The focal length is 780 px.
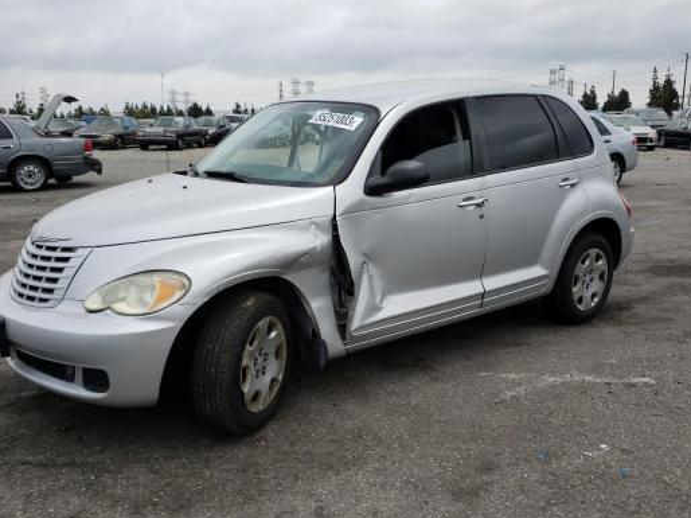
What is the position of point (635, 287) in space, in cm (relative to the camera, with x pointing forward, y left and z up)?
(695, -258, -25)

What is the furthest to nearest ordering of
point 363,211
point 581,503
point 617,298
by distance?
1. point 617,298
2. point 363,211
3. point 581,503

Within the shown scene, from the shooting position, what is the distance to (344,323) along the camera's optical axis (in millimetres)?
4085

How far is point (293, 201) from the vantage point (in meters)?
3.95

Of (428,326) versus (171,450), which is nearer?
(171,450)

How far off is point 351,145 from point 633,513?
2.32m

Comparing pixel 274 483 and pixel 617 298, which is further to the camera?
pixel 617 298

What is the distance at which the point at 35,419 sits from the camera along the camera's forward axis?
13.1 feet

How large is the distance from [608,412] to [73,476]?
269 cm

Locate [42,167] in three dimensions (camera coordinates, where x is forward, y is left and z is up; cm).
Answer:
(1524, 600, 181)

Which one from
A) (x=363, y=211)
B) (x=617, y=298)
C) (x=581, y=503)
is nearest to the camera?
(x=581, y=503)

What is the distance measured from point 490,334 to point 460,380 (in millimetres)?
998

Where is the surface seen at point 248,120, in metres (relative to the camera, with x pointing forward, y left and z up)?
(5.20, 0.66, 0.93)

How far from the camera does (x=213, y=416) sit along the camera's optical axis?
11.7ft

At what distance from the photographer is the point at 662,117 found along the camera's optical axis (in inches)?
1527

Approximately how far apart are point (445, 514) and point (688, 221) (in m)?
9.25

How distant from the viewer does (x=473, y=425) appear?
13.0 ft

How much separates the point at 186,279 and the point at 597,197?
131 inches

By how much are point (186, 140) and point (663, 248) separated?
89.3 feet

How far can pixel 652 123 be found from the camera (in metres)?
37.5

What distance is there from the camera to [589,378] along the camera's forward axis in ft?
15.2

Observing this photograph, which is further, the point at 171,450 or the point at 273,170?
the point at 273,170

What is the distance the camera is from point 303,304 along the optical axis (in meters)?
3.95
